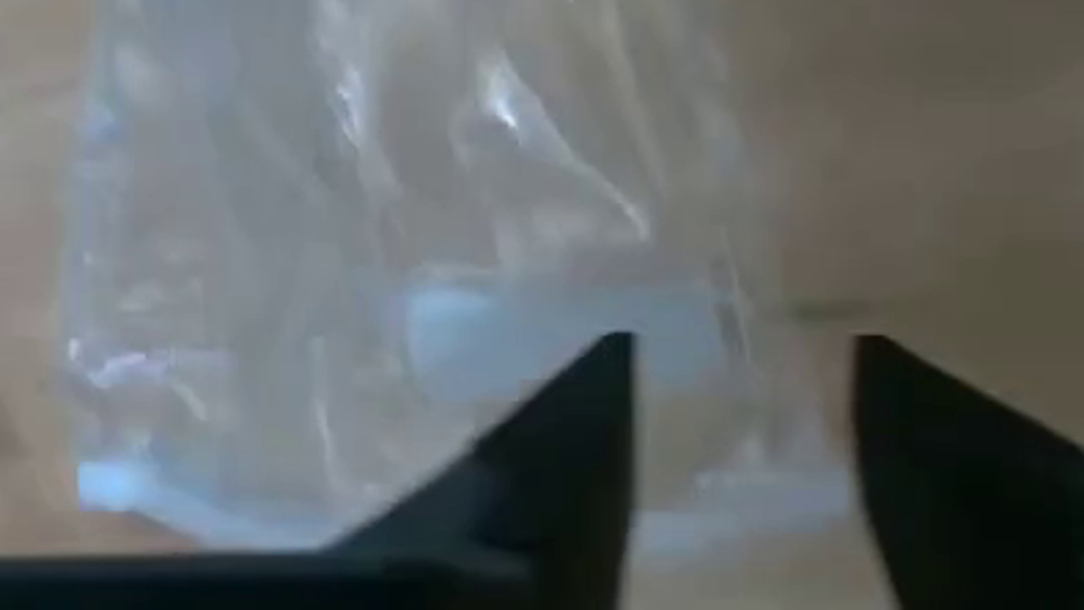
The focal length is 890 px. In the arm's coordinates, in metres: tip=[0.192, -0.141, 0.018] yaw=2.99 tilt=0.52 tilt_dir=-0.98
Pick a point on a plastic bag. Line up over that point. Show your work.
Plastic bag: pixel (410, 147)
Where the gripper would land: (807, 342)
Offset right in the picture ~ -0.074 m
Offset up in the picture ~ 0.033 m
Picture right, in the arm's axes = (cos(yaw), sin(yaw)) = (cos(2.99), sin(2.99)) = (-0.989, 0.151)
Picture up, in the arm's axes = (-sin(yaw), cos(yaw)) = (-0.151, -0.989)
Move = offset right * picture right + offset up * picture up = -0.074 * (-0.989, 0.151) + 0.033 * (-0.151, -0.989) = (0.068, -0.044) m
Goal = tip + move = (0.192, -0.141) + (0.068, -0.044) = (0.260, -0.185) m
Distance to move = sqrt(0.068**2 + (-0.044)**2) = 0.081 m
Lined up before moving (within 0.02 m)? 0.081 >= 0.02, so no
